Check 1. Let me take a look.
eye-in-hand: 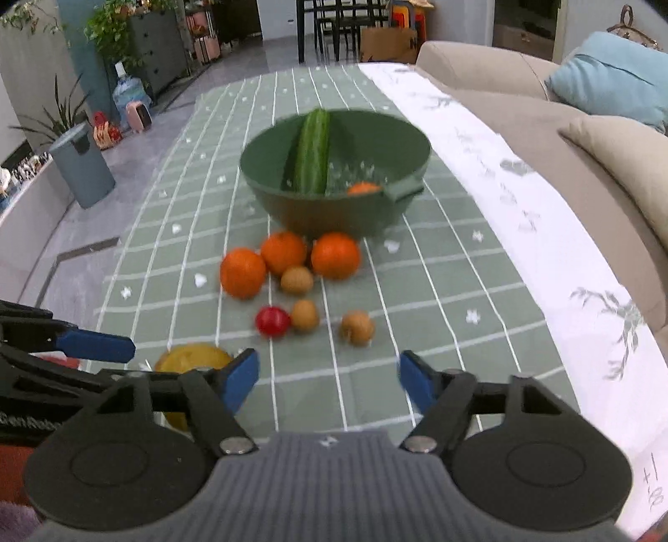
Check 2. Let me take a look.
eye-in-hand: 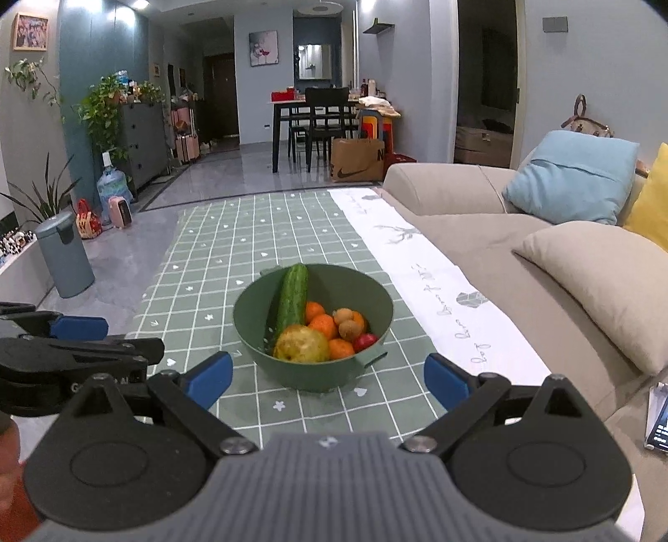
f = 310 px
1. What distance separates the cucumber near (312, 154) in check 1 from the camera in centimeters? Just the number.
32.0
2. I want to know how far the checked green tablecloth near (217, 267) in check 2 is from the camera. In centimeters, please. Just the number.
60.7
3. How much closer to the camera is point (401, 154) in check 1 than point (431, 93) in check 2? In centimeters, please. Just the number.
169.7
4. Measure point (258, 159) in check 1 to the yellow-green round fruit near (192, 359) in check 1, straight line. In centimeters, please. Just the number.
23.3
